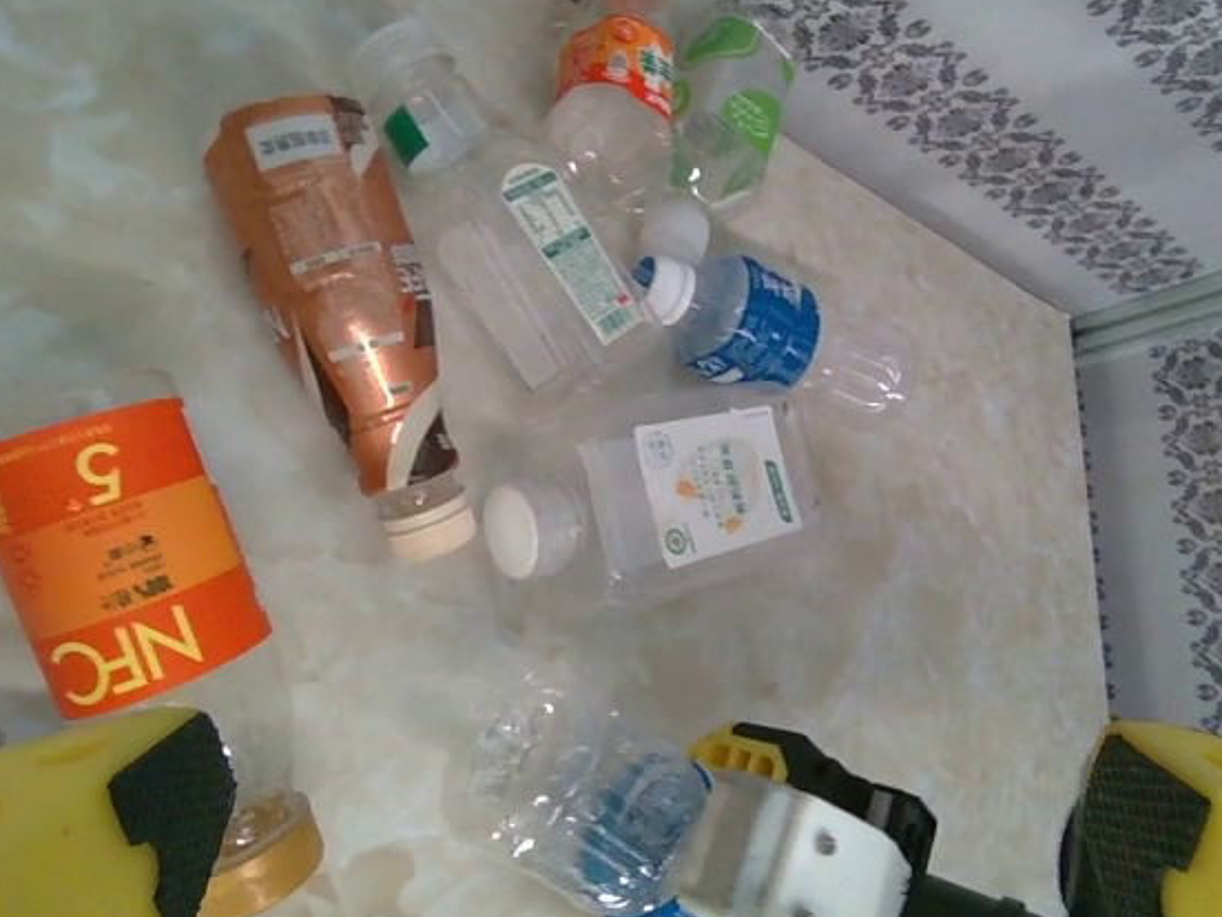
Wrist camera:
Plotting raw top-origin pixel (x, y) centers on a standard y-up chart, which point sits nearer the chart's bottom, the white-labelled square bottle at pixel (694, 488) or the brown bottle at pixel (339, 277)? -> the brown bottle
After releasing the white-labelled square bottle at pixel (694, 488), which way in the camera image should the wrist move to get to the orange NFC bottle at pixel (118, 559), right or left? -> left
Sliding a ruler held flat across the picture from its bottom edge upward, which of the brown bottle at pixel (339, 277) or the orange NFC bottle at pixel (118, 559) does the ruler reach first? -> the orange NFC bottle
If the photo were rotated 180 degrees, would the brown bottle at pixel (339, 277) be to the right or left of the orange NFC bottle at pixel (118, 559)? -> left
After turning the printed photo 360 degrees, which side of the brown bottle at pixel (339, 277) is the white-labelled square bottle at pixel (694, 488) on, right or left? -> right
